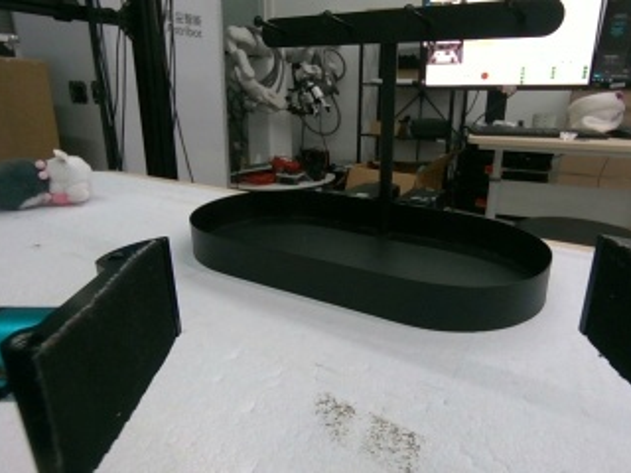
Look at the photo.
Point column 196, row 127 is how far from the camera? Round it.
=> Close to 8 ft.
What's the as-the-crow-flies distance from point column 470, row 101 to point column 557, row 389? Round it.
=> Looks like 11 ft.
Tell me the distance from the viewpoint to point column 213, row 251. Round it.
=> Around 1 ft.
What is the distance between the camera and point column 600, row 115? Round it.
=> Close to 5 ft.
Tell which is farther away: point column 470, row 101 or point column 588, row 176.
=> Farther: point column 470, row 101
